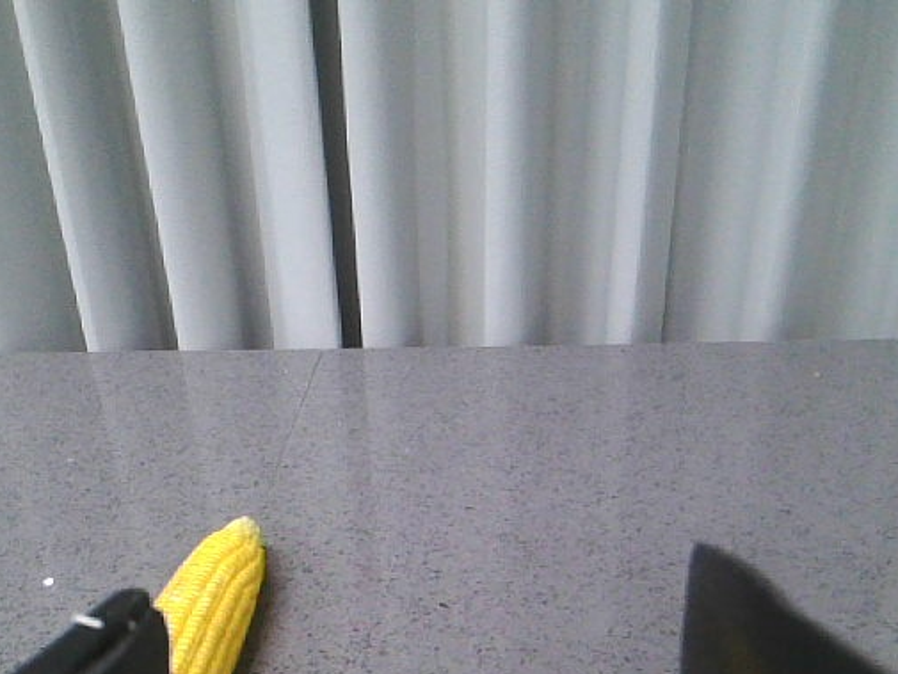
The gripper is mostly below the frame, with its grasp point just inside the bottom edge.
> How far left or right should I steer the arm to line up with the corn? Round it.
left 0.10 meters
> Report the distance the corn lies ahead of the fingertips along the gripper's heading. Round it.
0.27 meters
